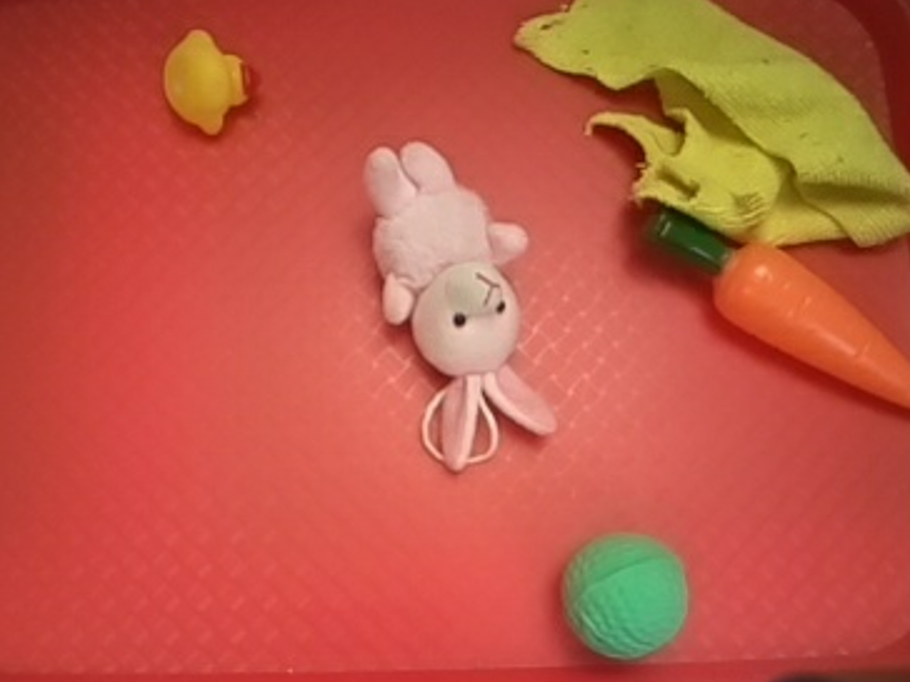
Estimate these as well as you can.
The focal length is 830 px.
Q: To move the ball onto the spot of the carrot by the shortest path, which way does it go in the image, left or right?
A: right
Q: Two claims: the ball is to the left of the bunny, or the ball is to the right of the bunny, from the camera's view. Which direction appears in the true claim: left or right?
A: right
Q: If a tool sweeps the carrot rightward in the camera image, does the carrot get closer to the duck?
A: no
